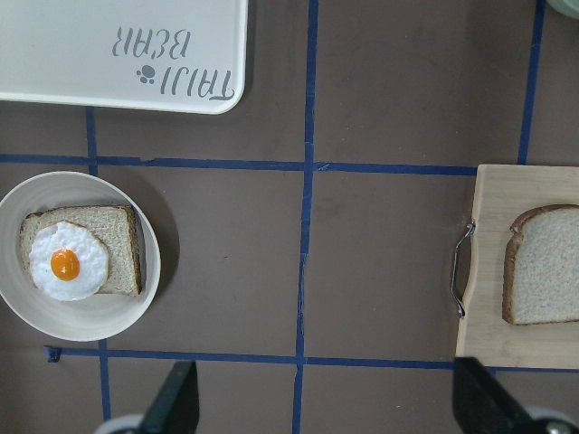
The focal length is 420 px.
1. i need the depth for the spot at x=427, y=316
about 50.2 cm
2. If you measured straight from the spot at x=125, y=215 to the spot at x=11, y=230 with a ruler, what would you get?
about 13.9 cm
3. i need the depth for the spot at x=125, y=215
about 46.3 cm
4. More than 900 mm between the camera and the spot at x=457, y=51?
no
